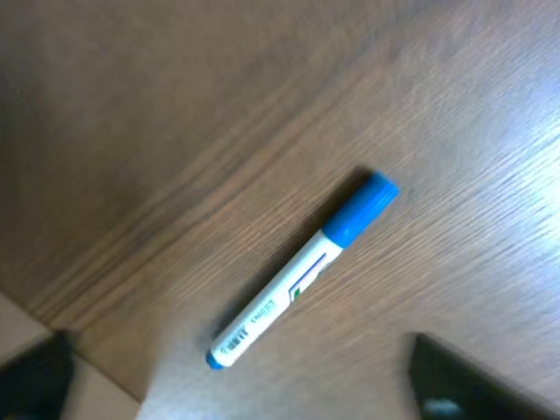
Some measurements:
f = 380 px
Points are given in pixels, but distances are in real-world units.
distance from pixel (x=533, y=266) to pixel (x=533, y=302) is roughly 0.020 m
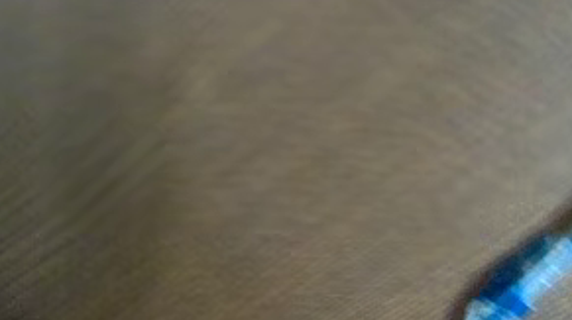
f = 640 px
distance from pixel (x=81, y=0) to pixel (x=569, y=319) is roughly 0.217 m
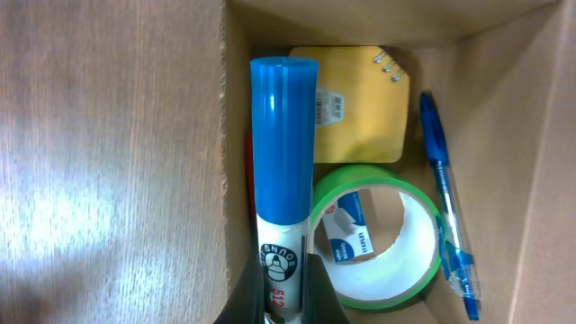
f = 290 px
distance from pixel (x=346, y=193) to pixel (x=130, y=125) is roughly 0.168 m
